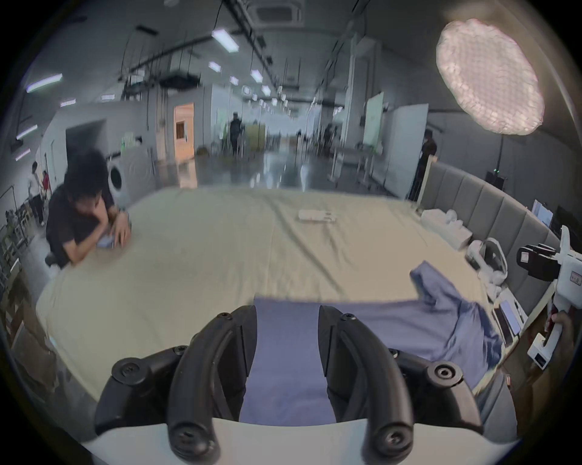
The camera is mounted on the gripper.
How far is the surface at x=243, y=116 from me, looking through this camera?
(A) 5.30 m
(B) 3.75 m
A
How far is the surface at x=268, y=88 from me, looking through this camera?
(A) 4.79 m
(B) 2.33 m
A
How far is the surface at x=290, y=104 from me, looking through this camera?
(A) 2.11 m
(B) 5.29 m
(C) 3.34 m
B
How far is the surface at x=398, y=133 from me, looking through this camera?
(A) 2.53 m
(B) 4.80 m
A
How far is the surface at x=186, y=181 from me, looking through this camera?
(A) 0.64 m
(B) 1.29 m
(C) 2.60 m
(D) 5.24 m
C
